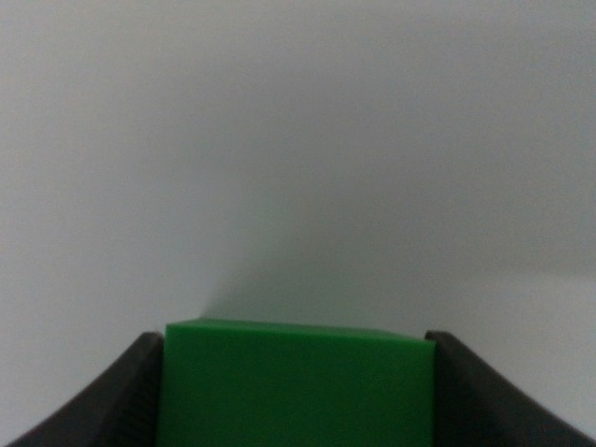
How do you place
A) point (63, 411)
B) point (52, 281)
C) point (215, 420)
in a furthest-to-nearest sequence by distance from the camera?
point (52, 281), point (215, 420), point (63, 411)

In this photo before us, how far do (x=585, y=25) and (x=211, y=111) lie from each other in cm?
11.6

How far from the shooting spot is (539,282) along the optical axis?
0.540ft

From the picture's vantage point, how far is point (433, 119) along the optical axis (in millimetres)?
168

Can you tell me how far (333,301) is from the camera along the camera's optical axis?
16.0 centimetres

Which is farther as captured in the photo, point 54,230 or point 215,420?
point 54,230

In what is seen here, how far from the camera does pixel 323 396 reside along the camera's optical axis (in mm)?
104

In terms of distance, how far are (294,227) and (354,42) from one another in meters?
0.058

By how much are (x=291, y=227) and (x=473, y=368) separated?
71 millimetres

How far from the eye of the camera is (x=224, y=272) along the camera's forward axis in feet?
0.518

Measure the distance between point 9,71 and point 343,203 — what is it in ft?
0.345

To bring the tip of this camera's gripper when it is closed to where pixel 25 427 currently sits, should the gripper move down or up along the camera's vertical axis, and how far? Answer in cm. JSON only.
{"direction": "down", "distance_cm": 2.4}

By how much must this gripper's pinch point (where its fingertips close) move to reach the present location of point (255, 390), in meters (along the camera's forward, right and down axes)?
(-0.016, -0.006, -0.001)

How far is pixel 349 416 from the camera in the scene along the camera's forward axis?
0.104m

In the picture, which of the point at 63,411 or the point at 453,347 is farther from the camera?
the point at 453,347

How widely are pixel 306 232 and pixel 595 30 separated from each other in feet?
0.348

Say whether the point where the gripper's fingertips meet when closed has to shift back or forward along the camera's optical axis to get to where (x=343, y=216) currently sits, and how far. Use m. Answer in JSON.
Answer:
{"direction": "forward", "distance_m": 0.044}

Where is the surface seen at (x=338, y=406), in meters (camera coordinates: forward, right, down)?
(0.104, 0.007, 0.033)

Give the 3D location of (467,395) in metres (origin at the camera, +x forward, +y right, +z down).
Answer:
(0.095, 0.028, 0.028)

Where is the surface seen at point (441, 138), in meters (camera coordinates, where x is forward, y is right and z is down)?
(0.168, 0.042, -0.025)

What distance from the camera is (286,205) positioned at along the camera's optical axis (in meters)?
0.161

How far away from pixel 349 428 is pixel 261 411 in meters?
0.016

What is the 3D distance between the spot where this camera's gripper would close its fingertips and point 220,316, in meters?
0.043

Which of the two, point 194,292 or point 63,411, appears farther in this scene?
point 194,292

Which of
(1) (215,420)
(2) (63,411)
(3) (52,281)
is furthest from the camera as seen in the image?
(3) (52,281)

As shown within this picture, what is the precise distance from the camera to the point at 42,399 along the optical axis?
5.93 inches

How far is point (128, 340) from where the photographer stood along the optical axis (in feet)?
0.506
